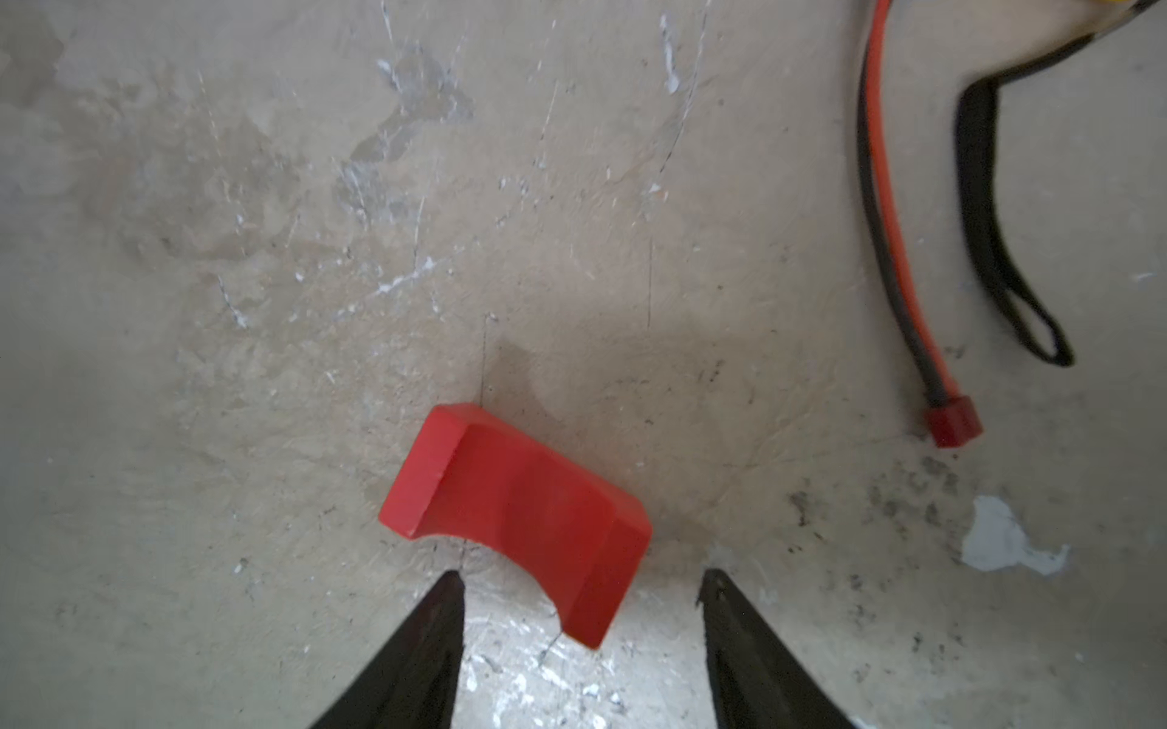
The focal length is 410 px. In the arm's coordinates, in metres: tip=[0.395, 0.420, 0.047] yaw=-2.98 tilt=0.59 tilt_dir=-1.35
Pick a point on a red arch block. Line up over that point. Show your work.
Red arch block: pixel (484, 484)
Spot straight below the gripper: (577, 593)
Error right in the image ≈ -0.025 m
Error up in the image ≈ 0.022 m
Image right, in the arm's axes = (cos(yaw), sin(yaw)) = (cos(-2.98), sin(-2.98)) = (-0.987, -0.161)
Image up, in the arm's axes = (-sin(yaw), cos(yaw)) = (0.161, -0.987)
Move = error right × image right + error up × image up = -0.025 × (-0.987, -0.161) + 0.022 × (0.161, -0.987) = (0.028, -0.018) m
Target = tip + move = (0.395, 0.420) + (0.028, -0.018) = (0.423, 0.402) m
Distance to move = √(0.028² + (-0.018)²) = 0.033 m
Lined up before moving (within 0.02 m)? 0.033 ≥ 0.02, so no
